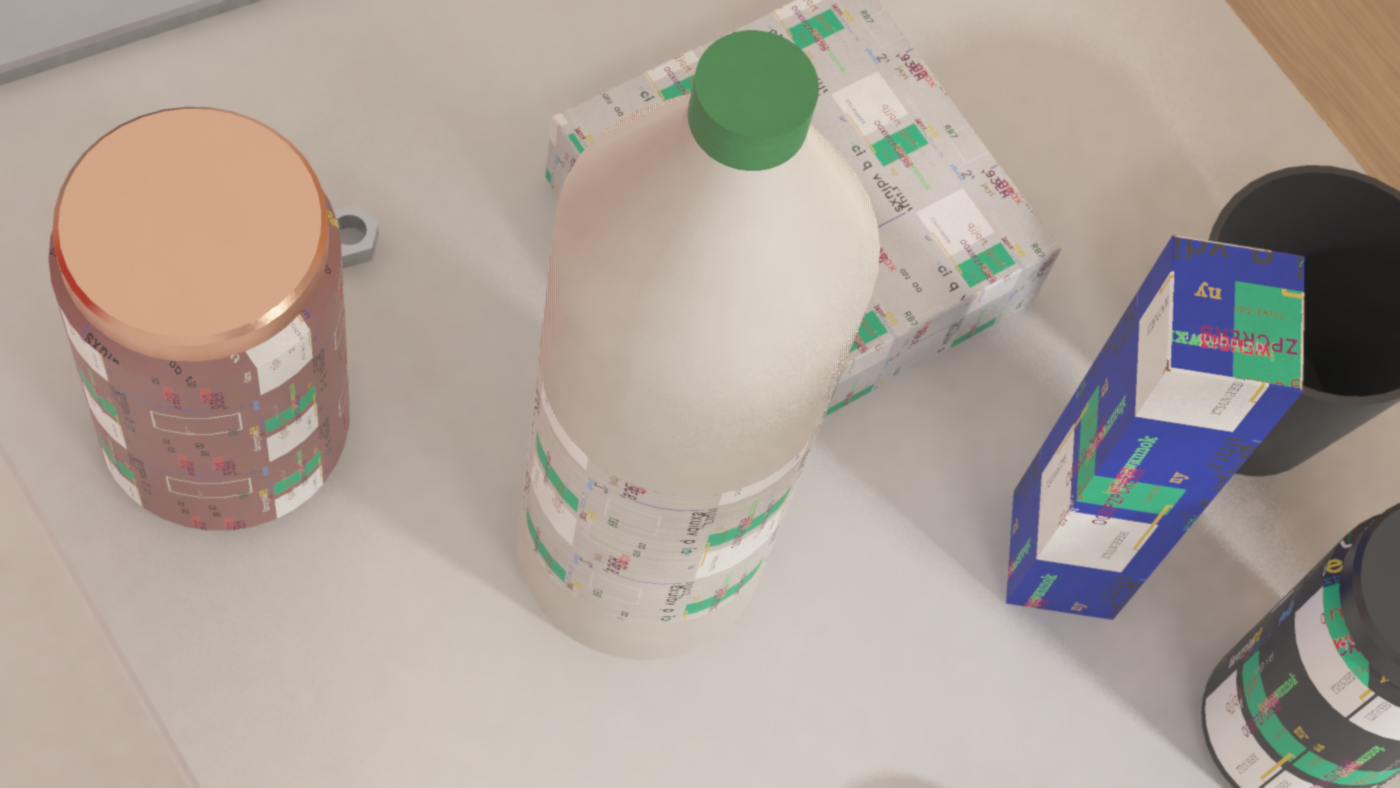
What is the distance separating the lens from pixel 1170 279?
69.0cm

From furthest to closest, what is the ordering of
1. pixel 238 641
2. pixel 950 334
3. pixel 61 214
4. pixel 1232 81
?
1. pixel 1232 81
2. pixel 950 334
3. pixel 238 641
4. pixel 61 214

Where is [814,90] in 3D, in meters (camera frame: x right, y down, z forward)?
(0.027, -0.073, 0.573)

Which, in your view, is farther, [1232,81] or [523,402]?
[1232,81]

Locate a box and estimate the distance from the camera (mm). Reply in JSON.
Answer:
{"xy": [1158, 424], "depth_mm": 710}

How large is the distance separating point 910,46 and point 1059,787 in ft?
0.913

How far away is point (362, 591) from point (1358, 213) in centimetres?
37.5

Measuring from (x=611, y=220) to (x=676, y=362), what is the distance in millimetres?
40

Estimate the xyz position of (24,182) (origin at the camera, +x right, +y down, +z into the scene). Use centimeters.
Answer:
(-24.9, -7.8, 88.5)

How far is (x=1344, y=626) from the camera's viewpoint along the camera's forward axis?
0.726m

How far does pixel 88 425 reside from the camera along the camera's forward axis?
2.785 feet

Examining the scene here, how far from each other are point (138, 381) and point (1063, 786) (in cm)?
34.6

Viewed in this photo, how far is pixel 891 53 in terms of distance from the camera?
896mm

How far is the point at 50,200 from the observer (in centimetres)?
88.3

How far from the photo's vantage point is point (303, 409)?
30.42 inches

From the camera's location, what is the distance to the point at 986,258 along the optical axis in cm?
86.4

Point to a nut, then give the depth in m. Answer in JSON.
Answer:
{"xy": [360, 223], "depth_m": 0.887}

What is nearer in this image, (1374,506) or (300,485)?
(300,485)

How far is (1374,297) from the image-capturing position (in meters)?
0.866
